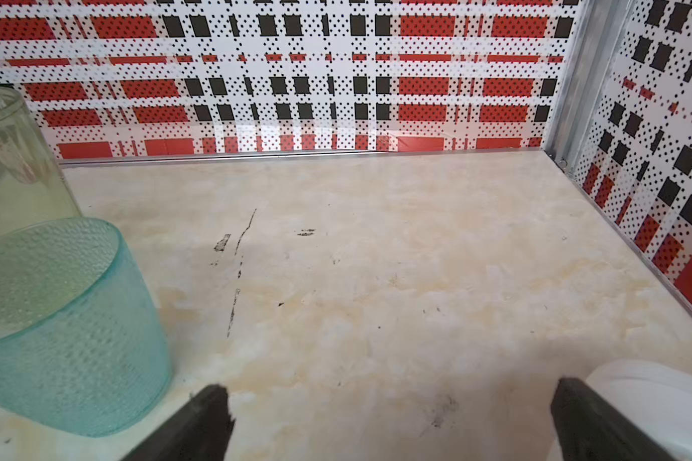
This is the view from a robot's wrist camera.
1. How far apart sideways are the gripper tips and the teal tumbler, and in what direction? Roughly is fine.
14 centimeters to the left.
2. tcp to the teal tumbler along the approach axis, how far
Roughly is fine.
5 centimeters.
